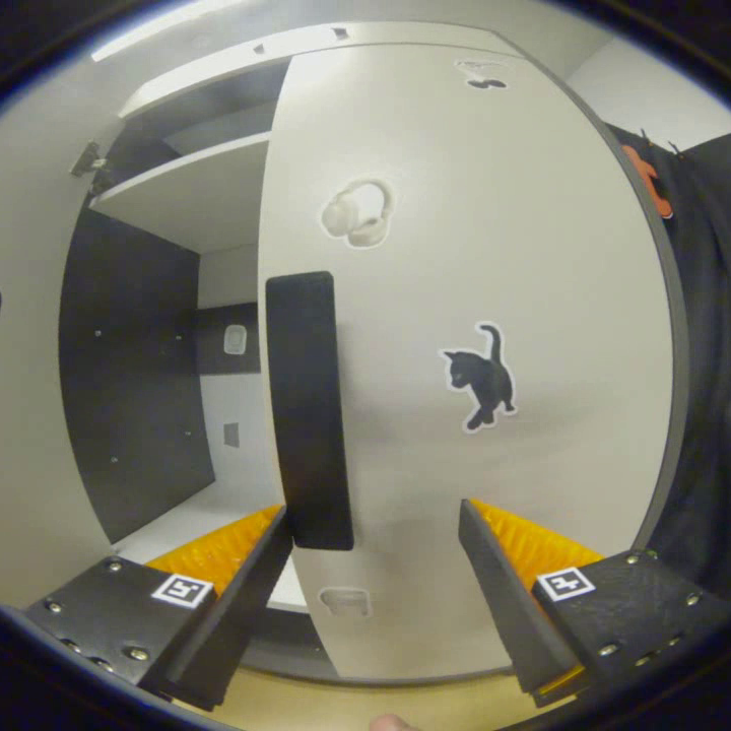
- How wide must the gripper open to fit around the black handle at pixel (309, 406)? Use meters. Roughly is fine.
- Probably around 0.03 m.
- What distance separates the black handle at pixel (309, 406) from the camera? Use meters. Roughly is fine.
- The depth is 0.13 m.
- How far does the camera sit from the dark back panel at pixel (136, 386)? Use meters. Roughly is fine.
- Looks like 0.34 m.
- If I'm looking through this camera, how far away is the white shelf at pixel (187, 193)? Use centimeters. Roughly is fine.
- I'd estimate 28 cm.
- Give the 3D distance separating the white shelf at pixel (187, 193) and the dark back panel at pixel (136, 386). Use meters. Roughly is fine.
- Roughly 0.28 m.
